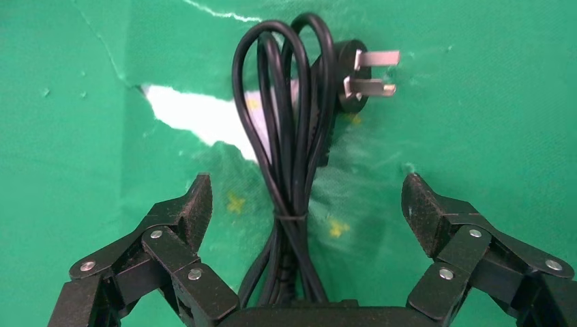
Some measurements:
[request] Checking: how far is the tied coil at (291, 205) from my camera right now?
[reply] 16.1 centimeters
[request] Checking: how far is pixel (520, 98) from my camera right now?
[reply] 15.9 centimeters
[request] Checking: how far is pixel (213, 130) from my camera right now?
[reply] 19.5 centimeters
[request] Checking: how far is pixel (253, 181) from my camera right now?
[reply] 19.3 centimeters
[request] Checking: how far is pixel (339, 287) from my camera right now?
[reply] 18.8 centimeters
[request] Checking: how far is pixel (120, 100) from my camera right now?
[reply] 20.7 centimeters
